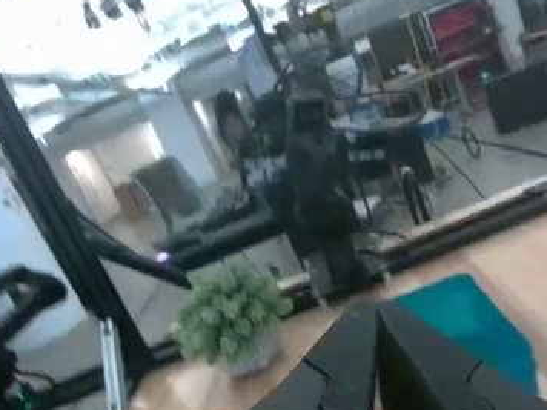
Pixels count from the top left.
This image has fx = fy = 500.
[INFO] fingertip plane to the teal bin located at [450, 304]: 36.0 cm
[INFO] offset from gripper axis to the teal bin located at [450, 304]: 11.4 cm right, then 19.4 cm down
